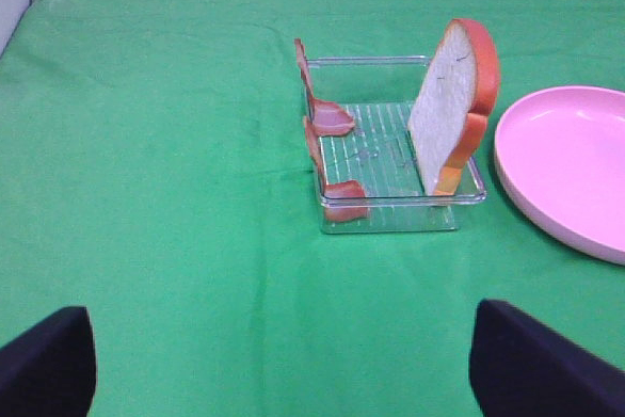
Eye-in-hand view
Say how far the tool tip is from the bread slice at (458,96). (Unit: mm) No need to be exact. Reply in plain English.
The bread slice at (458,96) is 340mm away.

